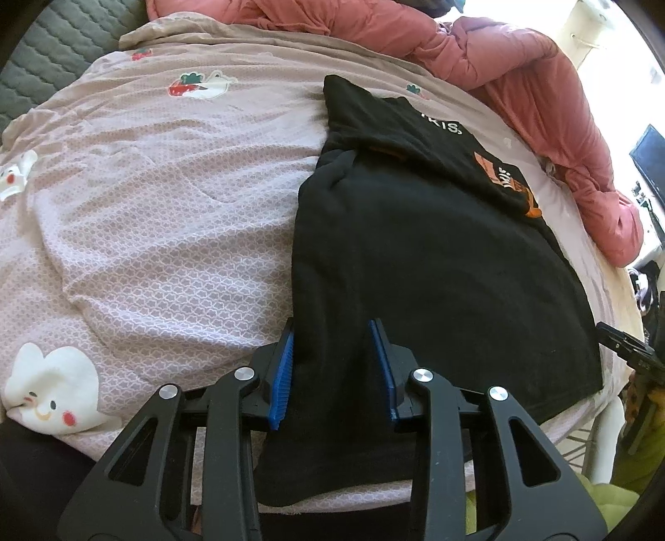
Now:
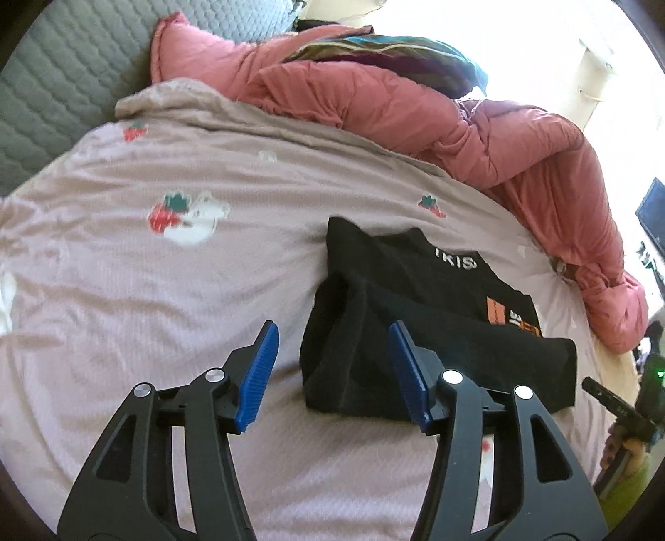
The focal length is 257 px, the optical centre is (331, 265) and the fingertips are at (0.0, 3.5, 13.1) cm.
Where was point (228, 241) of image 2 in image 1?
[239, 94]
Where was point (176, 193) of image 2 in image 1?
[191, 73]
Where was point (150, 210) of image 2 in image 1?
[169, 86]
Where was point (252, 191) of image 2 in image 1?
[257, 68]
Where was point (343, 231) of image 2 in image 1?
[337, 85]
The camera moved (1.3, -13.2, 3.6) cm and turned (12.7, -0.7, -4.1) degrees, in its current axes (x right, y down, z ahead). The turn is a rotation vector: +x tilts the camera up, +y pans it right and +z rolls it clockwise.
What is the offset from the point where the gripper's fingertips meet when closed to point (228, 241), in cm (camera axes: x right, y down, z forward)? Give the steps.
Same point in image 1: (239, 94)
Lens distortion: too large to triangulate
Estimated depth: about 25.4 cm
Right of the camera: about -10.8 cm
Down from the camera: about -2.5 cm
From the fingertips = (right, down, depth) - fingertips = (-10.8, -2.5, 25.4) - (0.0, 3.5, 13.1) = (-10.8, -6.0, 12.3) cm
Between the fingers? no
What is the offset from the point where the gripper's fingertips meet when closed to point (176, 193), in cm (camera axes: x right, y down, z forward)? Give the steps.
Same point in image 1: (191, 73)
Lens distortion: too large to triangulate
Estimated depth: about 26.3 cm
Right of the camera: about -18.8 cm
Down from the camera: about -8.8 cm
From the fingertips = (right, down, depth) - fingertips = (-18.8, -8.8, 26.3) - (0.0, 3.5, 13.1) = (-18.8, -12.3, 13.2) cm
Between the fingers? no
